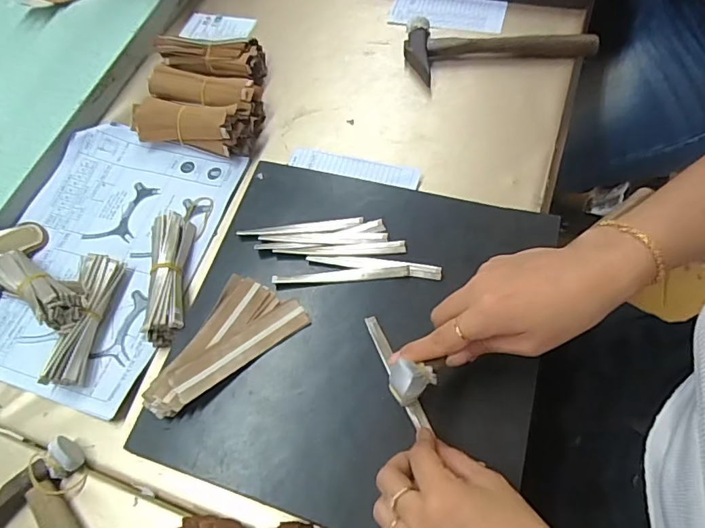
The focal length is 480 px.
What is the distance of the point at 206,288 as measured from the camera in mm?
446

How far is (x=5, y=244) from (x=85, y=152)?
13.4 cm

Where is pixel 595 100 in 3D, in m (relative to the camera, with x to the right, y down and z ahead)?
(0.329, -0.221, 0.657)

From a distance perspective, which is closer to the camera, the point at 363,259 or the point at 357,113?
the point at 363,259

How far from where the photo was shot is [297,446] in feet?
1.238

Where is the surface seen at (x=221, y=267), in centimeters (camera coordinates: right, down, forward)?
(-12.3, 0.3, 45.3)

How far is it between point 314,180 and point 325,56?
20.9 centimetres

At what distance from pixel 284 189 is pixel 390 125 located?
149mm

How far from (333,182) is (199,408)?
242mm

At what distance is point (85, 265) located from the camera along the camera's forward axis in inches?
18.41

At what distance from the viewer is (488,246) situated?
435 millimetres

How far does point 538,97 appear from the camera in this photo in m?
0.543

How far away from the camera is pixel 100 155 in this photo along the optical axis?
21.99 inches

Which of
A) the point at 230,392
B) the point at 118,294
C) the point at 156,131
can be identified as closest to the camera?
the point at 230,392

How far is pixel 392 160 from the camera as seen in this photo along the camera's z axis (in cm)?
51.6

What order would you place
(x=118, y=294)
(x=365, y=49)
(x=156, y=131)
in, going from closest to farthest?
(x=118, y=294), (x=156, y=131), (x=365, y=49)

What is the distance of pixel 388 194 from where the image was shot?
469 millimetres

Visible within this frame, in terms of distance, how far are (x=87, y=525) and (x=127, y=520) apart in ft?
0.107

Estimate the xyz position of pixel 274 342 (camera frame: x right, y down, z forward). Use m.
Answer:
(-0.067, 0.067, 0.417)

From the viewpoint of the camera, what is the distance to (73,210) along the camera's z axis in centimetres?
53.2

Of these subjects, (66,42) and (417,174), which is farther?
(66,42)

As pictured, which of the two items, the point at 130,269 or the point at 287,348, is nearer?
the point at 287,348

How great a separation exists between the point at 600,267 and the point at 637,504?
18.6cm
